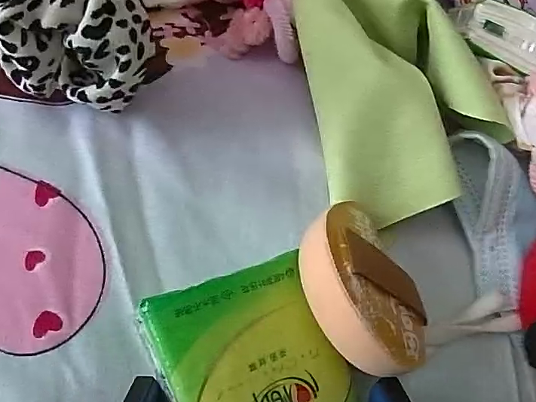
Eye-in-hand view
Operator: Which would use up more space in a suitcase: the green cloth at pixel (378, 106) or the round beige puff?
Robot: The green cloth
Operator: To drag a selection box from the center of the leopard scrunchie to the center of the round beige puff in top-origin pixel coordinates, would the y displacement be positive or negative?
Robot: Positive
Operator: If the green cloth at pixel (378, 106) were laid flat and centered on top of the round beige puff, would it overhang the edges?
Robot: Yes
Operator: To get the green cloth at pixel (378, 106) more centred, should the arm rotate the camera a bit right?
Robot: Yes
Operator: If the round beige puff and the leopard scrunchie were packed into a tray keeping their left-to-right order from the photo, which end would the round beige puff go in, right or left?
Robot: Right
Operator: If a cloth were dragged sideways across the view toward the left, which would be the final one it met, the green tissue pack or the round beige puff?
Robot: The green tissue pack
